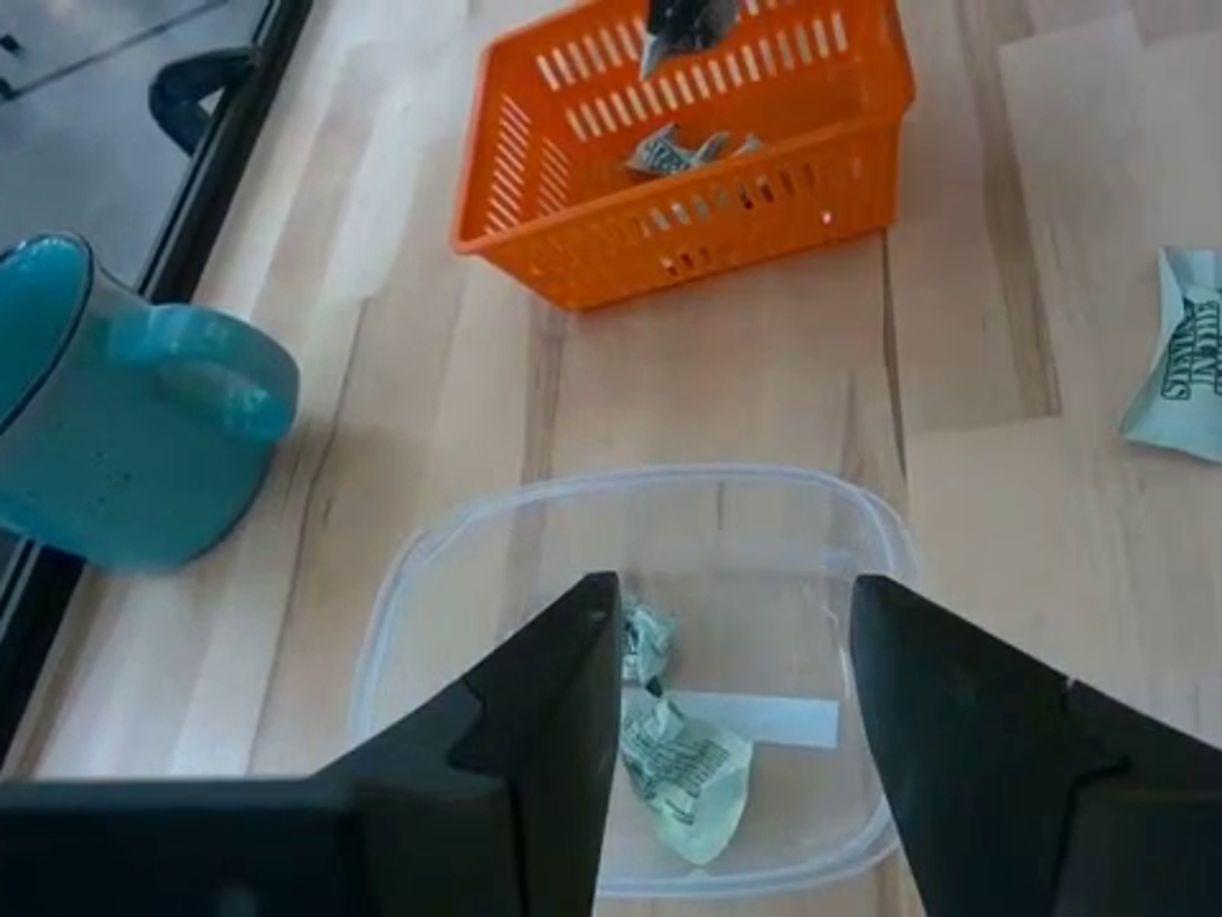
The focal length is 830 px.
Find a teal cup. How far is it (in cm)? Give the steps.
Location: (82, 408)
Opposite edges: (20, 530), (139, 296)
Apparent span = sqrt((139 - 20)^2 + (530 - 296)^2) = 263 px
Actual span ≈ 9.3 cm
Depth = focal length * actual span / apparent span = 830 * 9.3 / 263 = 29.3 cm
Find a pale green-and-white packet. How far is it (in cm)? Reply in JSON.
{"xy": [1192, 406], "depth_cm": 20.8}
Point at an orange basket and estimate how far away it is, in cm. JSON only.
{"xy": [602, 233], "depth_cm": 26.4}
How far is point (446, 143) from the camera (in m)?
0.41
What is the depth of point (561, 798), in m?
0.07
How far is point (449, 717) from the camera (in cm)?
6.7
